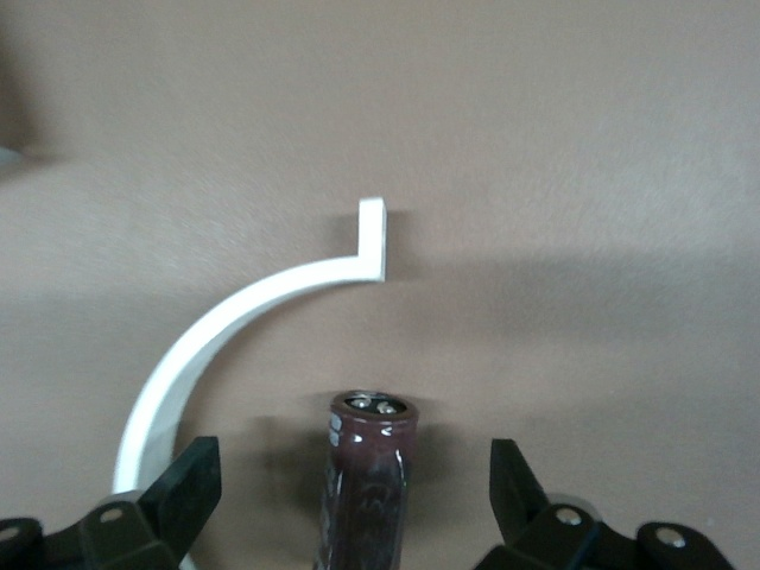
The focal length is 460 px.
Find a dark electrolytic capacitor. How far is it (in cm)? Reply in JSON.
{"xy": [371, 476], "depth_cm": 14.3}
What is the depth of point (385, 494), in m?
0.144
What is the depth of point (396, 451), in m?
0.145
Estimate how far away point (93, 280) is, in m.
0.169
